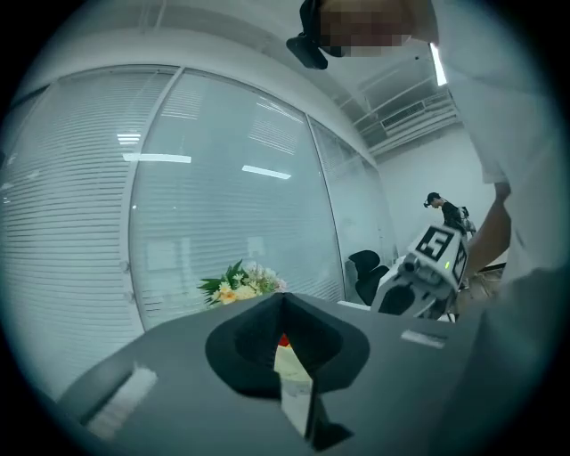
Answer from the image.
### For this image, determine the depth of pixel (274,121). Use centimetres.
~80.0 centimetres

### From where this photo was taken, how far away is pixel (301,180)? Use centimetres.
~82.1 centimetres

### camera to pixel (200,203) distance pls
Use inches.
~18.1 inches

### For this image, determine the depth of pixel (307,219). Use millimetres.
~782 millimetres

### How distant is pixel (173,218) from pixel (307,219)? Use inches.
~25.8 inches

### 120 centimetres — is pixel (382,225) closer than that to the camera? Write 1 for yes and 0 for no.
0

